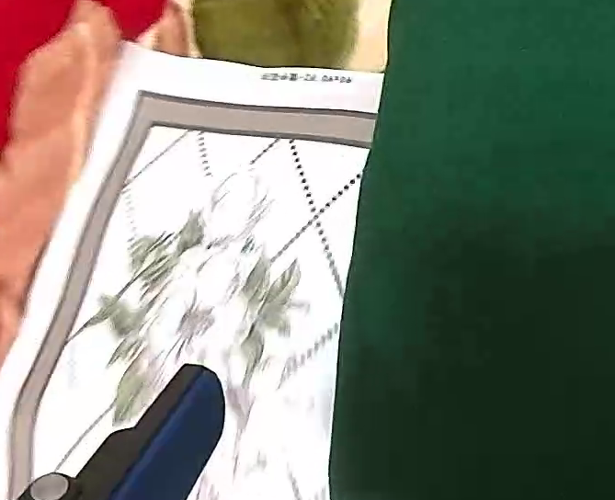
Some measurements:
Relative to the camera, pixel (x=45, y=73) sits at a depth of 15.9 inches.
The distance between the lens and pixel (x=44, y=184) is 14.5 inches.
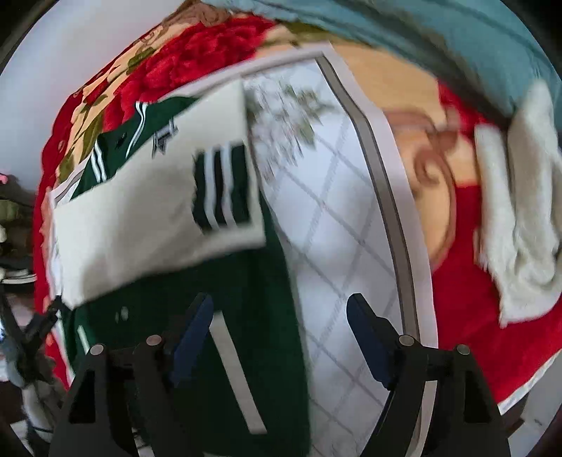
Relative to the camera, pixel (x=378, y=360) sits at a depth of 2.7 inches.
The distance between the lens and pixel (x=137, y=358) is 2.2 inches.
